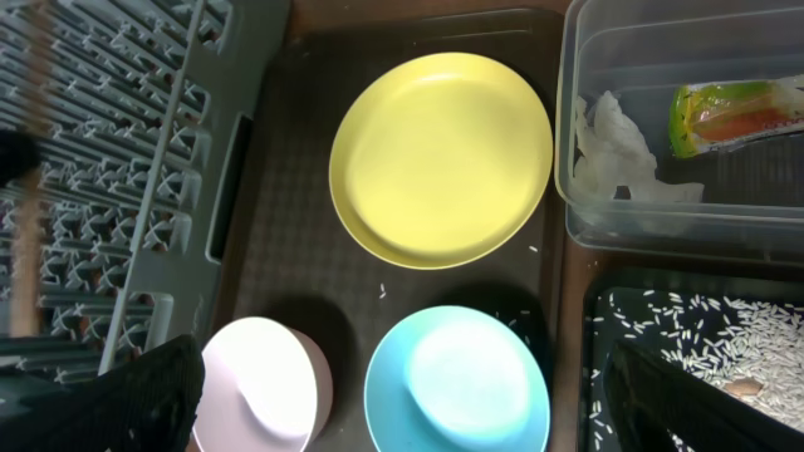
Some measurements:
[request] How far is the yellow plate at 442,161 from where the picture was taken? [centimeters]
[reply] Its depth is about 34.5 centimeters.
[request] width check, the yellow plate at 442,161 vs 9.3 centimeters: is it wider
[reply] Yes
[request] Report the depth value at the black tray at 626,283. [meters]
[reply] The camera is 0.277 meters from the black tray at 626,283.
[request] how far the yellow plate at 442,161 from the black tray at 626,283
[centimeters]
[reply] I'd say 16.5 centimeters.
